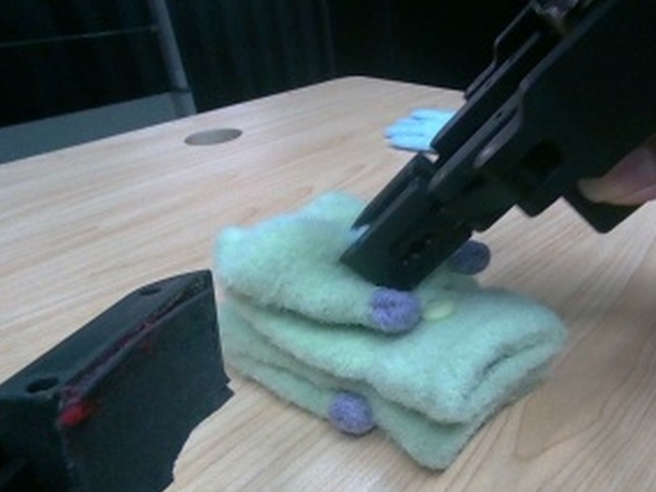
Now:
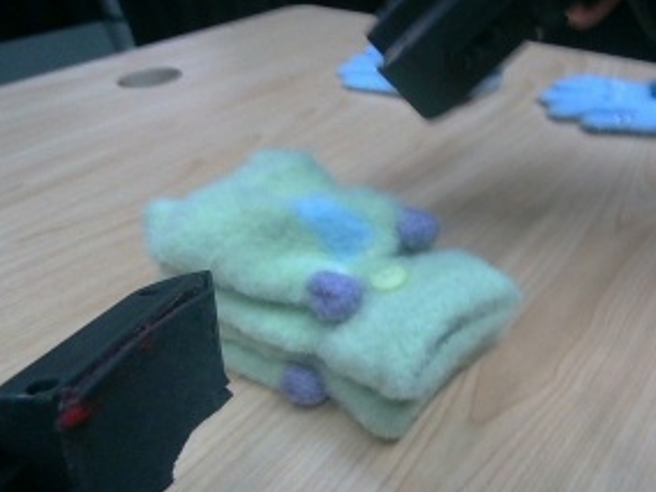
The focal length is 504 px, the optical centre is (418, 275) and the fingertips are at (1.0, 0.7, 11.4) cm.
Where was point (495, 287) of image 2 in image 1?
[541, 320]
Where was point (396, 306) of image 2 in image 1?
[445, 332]
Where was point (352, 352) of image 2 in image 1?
[402, 374]
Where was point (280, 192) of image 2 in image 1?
[340, 225]
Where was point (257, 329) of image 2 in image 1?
[310, 354]
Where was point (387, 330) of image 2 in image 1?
[437, 354]
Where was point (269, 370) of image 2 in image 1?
[318, 398]
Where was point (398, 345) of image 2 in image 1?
[447, 367]
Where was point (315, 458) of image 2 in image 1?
[360, 485]
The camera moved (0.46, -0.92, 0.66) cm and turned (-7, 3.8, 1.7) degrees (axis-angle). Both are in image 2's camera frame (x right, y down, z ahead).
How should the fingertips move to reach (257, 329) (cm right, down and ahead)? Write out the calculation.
In image 1: (310, 354)
Lens distortion: small
With the camera's turn undone = (310, 354) rotated by (7, -3.8, -1.7) degrees = (277, 296)
Parallax in y = 296 − 329 = -33 px
Pixels from centre = 296 − 275 = 21 px
Depth = (focal length × move down − pixels from centre × move ahead) / parallax = (504 × (-0.92) − 21 × 0.66) / (-33) = (-463.68 − 13.86) / (-33) = -477.54 / (-33) = 14.5 cm
Right of the camera = (x − centre x) × depth / focal length = (257 − 418) × 14.5 / 504 = -4.6 cm
Down from the camera = (y − centre y) × depth / focal length = (329 − 275) × 14.5 / 504 = 1.6 cm
From the fingertips = (right, down, depth) − fingertips = (-4.6, 1.6, 14.5) − (1.0, 0.7, 11.4) = (-5.6, 0.9, 3.1) cm
If I closed now, would that point be between the fingertips? no
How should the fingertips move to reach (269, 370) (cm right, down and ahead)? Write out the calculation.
In image 1: (318, 398)
Lens distortion: small
With the camera's turn undone = (318, 398) rotated by (7, -3.8, -1.7) degrees = (288, 339)
Parallax in y = 339 − 370 = -31 px
Pixels from centre = 339 − 275 = 64 px
Depth = (focal length × move down − pixels from centre × move ahead) / parallax = (504 × (-0.92) − 64 × 0.66) / (-31) = (-463.68 − 42.24) / (-31) = -505.92 / (-31) = 16.3 cm
Right of the camera = (x − centre x) × depth / focal length = (269 − 418) × 16.3 / 504 = -4.8 cm
Down from the camera = (y − centre y) × depth / focal length = (370 − 275) × 16.3 / 504 = 3.1 cm
From the fingertips = (right, down, depth) − fingertips = (-4.8, 3.1, 16.3) − (1.0, 0.7, 11.4) = (-5.8, 2.4, 4.9) cm
If I closed now, would that point be between the fingertips? no
